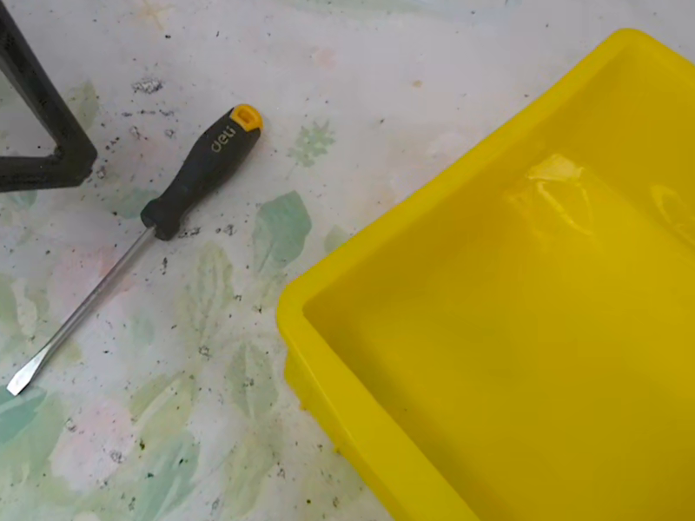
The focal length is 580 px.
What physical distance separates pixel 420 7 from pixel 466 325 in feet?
0.72

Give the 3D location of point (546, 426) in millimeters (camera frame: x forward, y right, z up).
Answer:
(293, 90, -74)

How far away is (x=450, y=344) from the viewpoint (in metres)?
0.30

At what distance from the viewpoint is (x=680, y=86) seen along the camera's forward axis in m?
0.31

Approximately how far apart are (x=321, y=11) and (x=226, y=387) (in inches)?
9.87

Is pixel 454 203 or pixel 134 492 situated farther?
pixel 454 203

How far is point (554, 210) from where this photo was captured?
352 mm

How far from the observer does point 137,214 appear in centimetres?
30.2

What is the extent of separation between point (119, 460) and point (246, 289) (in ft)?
0.32

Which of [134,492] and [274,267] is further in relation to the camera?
[274,267]

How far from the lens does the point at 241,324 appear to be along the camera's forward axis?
0.939ft

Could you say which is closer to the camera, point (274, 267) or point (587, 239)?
point (274, 267)

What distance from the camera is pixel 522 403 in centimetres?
29.6

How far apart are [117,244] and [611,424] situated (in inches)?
10.10

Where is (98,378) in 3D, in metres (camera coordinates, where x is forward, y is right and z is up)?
(0.259, -0.119, -0.053)

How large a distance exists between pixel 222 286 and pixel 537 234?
175 millimetres

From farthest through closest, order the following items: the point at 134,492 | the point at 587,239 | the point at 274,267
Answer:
1. the point at 587,239
2. the point at 274,267
3. the point at 134,492

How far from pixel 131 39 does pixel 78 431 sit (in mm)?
233

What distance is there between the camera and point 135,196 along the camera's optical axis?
1.002 feet

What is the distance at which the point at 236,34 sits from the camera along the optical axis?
374 millimetres

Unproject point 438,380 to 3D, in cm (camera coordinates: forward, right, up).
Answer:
(29.2, 4.1, -5.5)

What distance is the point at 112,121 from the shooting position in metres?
0.33

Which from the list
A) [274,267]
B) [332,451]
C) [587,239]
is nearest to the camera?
[332,451]
